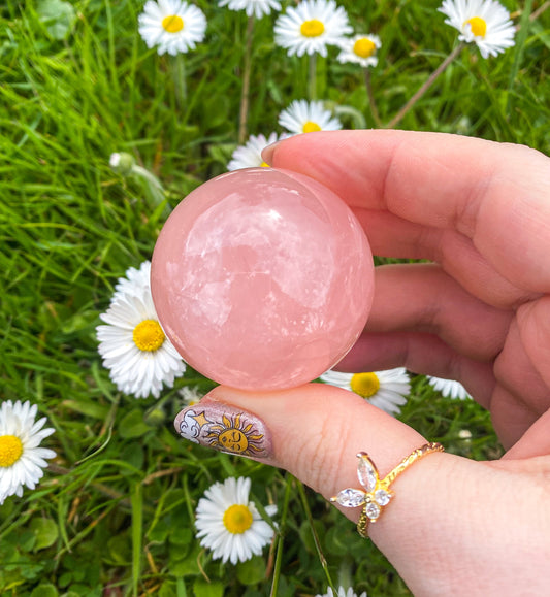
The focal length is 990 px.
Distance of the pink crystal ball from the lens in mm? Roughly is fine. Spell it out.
One hundred ninety millimetres
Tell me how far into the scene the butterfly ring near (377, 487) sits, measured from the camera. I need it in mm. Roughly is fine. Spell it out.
One hundred eighty-nine millimetres
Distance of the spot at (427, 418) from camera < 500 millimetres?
Yep
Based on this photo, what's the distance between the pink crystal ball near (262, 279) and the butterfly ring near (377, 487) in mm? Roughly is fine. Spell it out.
Forty-five millimetres
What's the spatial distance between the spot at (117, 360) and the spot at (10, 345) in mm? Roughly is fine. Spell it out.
Thirty-eight millimetres
